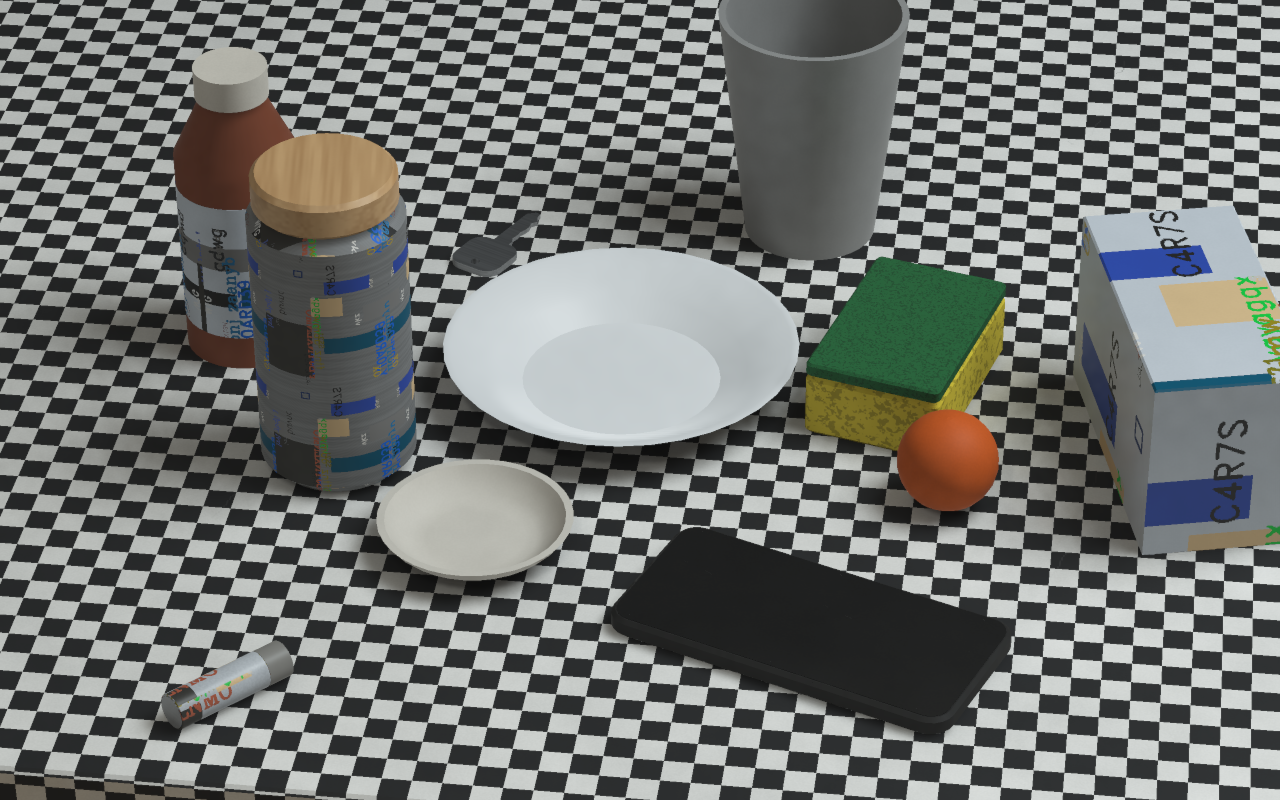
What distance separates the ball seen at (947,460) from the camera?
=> approx. 5.2 feet
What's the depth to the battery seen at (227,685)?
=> approx. 5.0 feet
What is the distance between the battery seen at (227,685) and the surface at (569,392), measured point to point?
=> approx. 0.8 feet
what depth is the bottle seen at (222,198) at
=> approx. 5.4 feet
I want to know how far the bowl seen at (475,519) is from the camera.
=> approx. 5.3 feet
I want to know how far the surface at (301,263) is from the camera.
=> approx. 5.1 feet
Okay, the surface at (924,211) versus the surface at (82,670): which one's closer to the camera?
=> the surface at (82,670)
